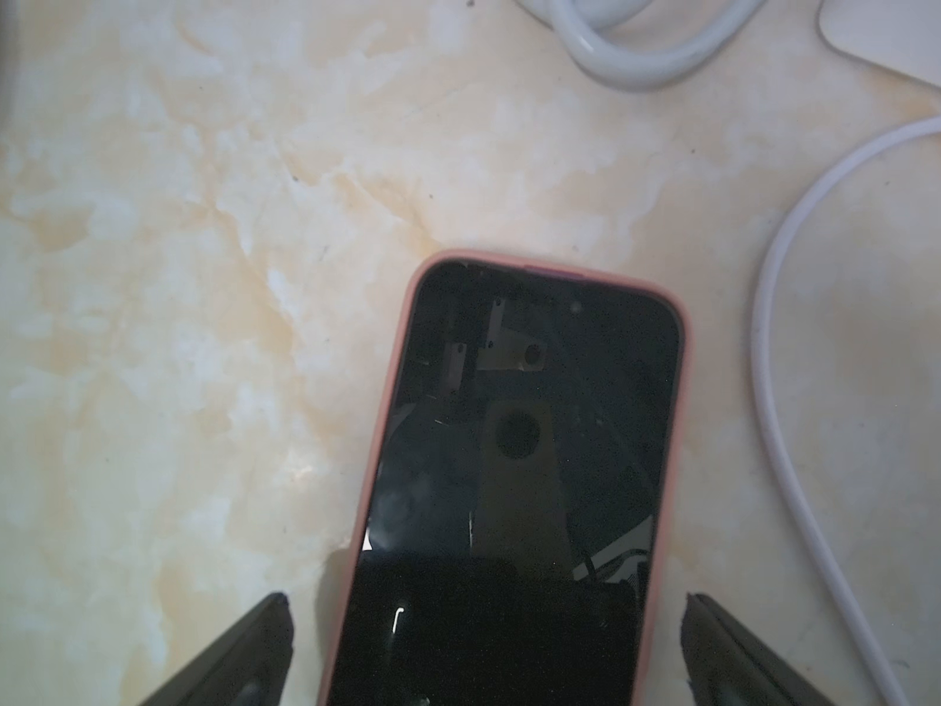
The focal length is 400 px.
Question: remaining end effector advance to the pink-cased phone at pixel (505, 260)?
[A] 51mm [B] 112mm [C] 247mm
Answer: A

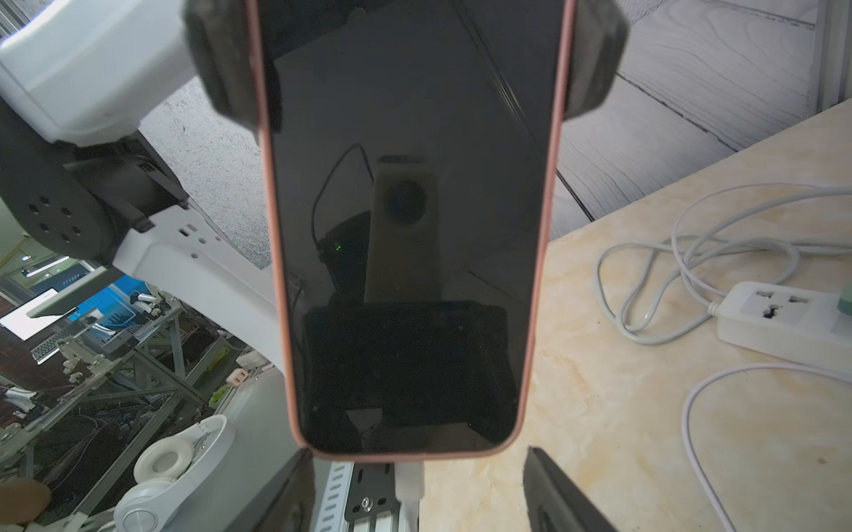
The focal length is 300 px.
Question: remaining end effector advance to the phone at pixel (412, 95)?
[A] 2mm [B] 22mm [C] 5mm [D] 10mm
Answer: B

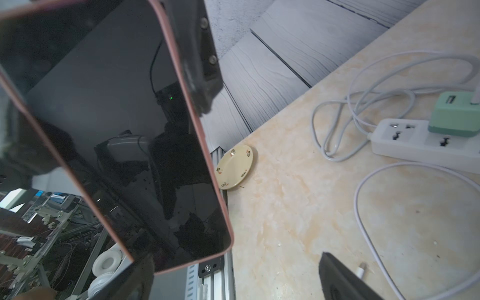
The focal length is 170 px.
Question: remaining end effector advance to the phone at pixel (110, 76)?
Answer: 22mm

